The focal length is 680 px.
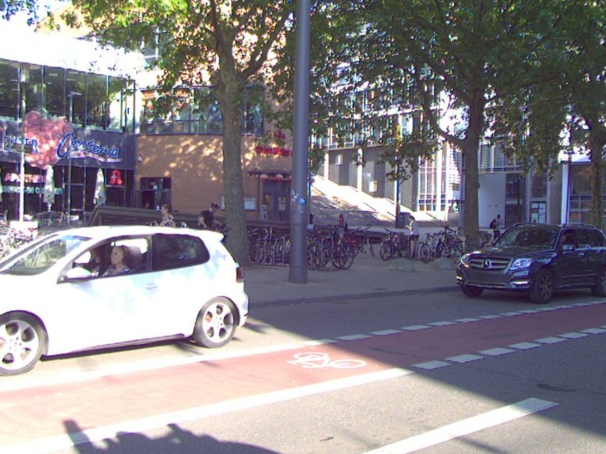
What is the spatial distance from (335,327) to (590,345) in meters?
3.29

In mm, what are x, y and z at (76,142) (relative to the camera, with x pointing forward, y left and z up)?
(42608, 14718, 5289)

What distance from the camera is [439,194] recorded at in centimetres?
7227

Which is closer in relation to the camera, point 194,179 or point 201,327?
point 201,327

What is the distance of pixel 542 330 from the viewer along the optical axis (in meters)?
10.2

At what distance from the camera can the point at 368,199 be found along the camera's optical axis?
7401 cm

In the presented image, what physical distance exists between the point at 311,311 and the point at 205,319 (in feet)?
12.2

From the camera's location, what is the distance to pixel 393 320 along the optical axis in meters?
10.8

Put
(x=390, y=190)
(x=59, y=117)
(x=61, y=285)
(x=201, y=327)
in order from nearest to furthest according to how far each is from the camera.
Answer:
(x=61, y=285) → (x=201, y=327) → (x=59, y=117) → (x=390, y=190)

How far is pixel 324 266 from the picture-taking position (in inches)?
743

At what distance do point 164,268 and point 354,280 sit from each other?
8565 millimetres

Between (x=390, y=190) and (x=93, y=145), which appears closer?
(x=93, y=145)

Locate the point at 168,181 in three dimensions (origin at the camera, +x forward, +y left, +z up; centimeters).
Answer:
(4823, 979, 312)

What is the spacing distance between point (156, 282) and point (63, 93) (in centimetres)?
3792

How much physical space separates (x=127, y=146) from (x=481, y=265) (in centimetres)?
3492

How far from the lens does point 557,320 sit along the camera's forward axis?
1130 centimetres

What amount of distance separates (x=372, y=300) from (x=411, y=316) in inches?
79.5

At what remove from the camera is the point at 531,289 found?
14.1 meters

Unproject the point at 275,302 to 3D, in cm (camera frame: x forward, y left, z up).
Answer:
(1261, 53, -134)

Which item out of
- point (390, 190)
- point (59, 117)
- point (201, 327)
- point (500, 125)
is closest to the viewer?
point (201, 327)

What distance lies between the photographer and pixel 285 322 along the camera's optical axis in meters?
10.2

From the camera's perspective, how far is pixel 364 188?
8108 centimetres

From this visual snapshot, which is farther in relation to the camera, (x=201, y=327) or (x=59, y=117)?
(x=59, y=117)
